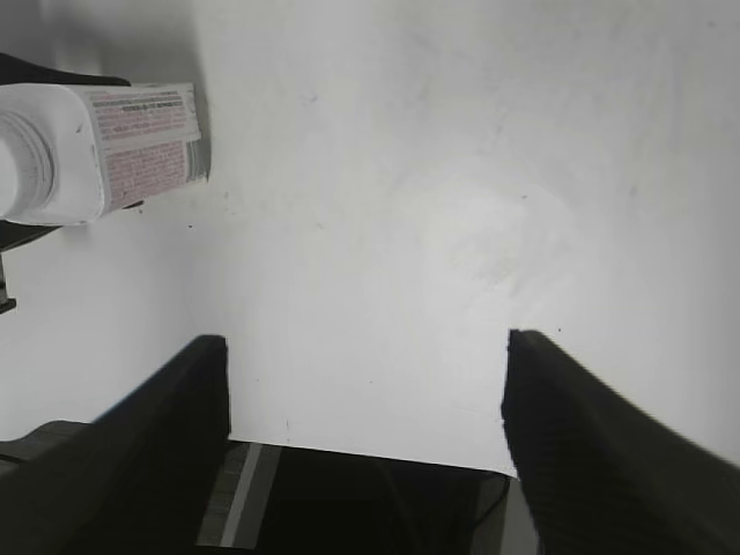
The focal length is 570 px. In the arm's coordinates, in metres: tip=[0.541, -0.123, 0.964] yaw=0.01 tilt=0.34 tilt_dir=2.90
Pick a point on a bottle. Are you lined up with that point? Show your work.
Bottle: pixel (104, 150)
Going straight down, the gripper lands at: (476, 192)
Gap right in the picture ≈ -0.136 m
Gap up in the picture ≈ 0.027 m
Picture right, in the arm's axes = (cos(yaw), sin(yaw)) = (cos(0.01), sin(0.01)) = (1.000, 0.010)
Picture up, in the arm's axes = (-sin(yaw), cos(yaw)) = (-0.010, 1.000)
Move = gap right * picture right + gap up * picture up = -0.136 * (1.000, 0.010) + 0.027 * (-0.010, 1.000) = (-0.136, 0.026) m
New position = tip + move = (0.541, -0.123) + (-0.136, 0.026) = (0.405, -0.097) m
Distance to move = sqrt((-0.136)^2 + 0.026^2) = 0.138 m
Lined up (within 0.02 m)? 0.138 >= 0.02, so no
